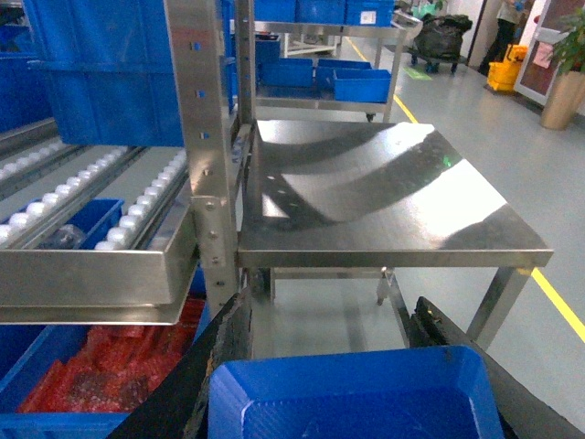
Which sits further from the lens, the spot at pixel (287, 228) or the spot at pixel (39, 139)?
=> spot at pixel (39, 139)
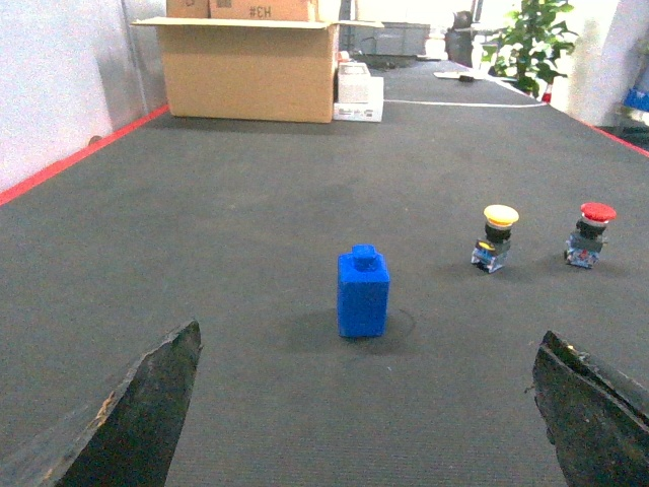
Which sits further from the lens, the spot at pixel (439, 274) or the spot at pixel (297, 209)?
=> spot at pixel (297, 209)
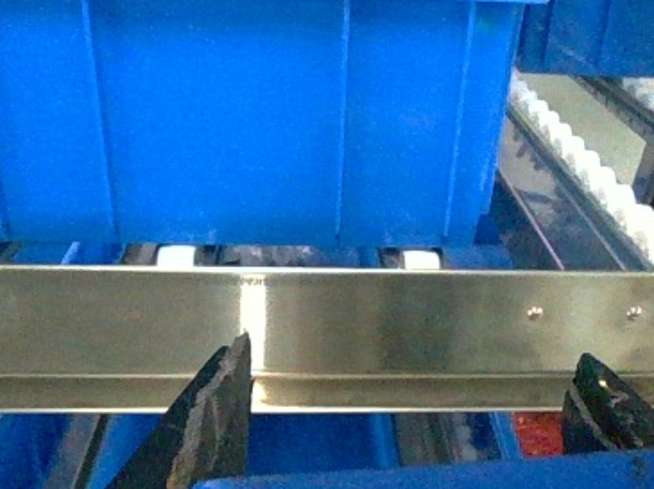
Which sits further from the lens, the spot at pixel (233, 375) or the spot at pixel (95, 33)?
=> spot at pixel (95, 33)
